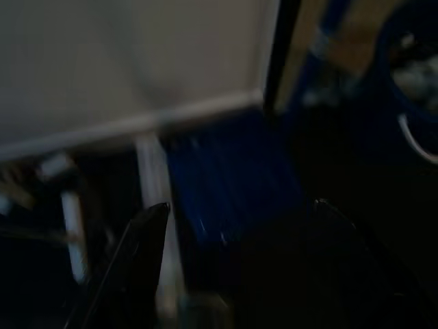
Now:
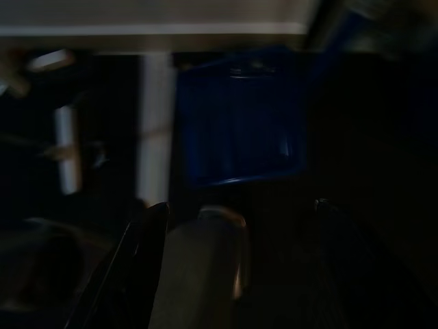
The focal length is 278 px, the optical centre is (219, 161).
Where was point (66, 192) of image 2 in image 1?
[77, 280]
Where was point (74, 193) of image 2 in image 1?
[85, 278]
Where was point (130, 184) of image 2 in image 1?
hidden
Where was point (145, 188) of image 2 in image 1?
hidden
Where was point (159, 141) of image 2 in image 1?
hidden
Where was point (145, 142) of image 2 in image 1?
hidden
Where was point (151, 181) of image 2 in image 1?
hidden
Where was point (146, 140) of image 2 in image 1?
hidden
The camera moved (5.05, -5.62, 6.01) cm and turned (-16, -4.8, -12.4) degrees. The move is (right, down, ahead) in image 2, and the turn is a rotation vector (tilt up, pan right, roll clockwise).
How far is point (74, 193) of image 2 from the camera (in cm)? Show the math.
In image 1: (85, 278)
Lens distortion: small
Without the rotation = (85, 278) rotated by (16, 4.8, 12.4) degrees = (108, 167)
Parallax in x = 108 - 74 = 34 px
Pixels from centre = 108 - 219 = -111 px
Depth = (focal length * move right - pixels from centre * move ahead) / parallax = (278 * 5.05 - (-111) * 6.01) / 34 = (1403.9 - (-667.11)) / 34 = 2071.01 / 34 = 60.9 cm
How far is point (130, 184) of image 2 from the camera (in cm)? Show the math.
In image 1: hidden, so can't triangulate
Depth by eye ~ 62.7 cm
